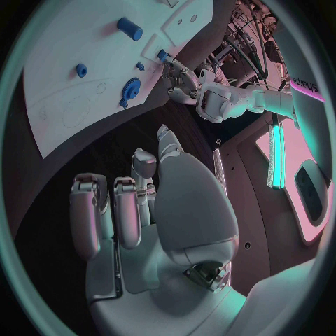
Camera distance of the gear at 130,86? 20.3 cm
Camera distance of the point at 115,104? 22.3 cm
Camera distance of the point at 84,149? 24.0 cm
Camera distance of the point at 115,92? 18.5 cm
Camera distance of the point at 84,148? 24.1 cm
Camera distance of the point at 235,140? 238.1 cm
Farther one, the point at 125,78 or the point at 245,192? the point at 245,192
